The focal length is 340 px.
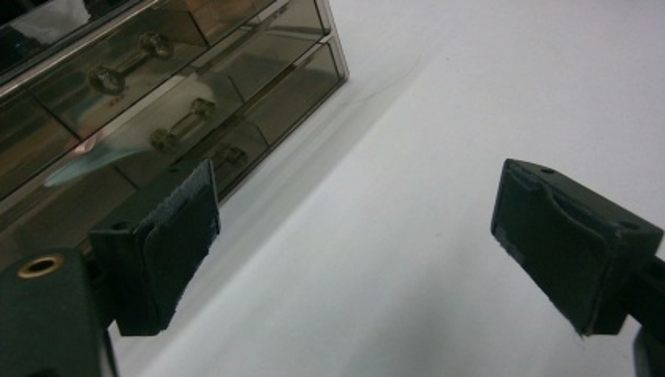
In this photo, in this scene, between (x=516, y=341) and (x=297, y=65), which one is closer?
(x=516, y=341)

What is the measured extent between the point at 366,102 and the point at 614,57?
140 millimetres

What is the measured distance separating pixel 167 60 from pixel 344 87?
12.5 cm

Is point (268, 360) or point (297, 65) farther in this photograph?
point (297, 65)

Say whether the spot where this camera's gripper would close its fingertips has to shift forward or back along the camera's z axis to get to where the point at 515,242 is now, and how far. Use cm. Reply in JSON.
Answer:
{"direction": "back", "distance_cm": 2.0}

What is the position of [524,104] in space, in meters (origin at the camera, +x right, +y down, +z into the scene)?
(0.104, -0.046, 0.184)

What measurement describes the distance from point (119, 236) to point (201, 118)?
12.3 centimetres

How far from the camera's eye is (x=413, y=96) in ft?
0.708

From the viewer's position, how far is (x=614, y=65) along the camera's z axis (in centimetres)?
18.3

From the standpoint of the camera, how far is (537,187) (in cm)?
7.9

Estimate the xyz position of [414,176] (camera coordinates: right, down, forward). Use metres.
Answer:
(0.042, -0.006, 0.173)

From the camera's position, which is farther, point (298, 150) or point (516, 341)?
point (298, 150)

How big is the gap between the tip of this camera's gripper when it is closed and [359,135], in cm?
10.3

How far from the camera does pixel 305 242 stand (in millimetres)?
166

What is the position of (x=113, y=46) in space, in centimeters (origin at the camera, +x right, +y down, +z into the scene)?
(-8.9, -5.8, 13.7)

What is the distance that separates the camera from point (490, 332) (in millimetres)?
118

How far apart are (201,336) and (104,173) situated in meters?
0.085

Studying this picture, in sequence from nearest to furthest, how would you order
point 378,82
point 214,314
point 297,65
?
1. point 214,314
2. point 297,65
3. point 378,82

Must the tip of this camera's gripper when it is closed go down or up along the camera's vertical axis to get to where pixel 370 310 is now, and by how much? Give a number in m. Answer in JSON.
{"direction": "down", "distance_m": 0.053}

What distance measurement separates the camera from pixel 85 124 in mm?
140

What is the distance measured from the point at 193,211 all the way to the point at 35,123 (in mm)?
94

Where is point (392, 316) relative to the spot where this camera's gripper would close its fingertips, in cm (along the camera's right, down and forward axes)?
(1.8, 5.4, 2.3)

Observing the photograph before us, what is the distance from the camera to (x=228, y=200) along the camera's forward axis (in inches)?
7.96

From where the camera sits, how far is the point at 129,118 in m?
0.152

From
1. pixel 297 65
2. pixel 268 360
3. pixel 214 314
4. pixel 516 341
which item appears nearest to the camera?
pixel 516 341

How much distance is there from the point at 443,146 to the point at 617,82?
0.094 metres

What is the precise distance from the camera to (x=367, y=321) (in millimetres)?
133
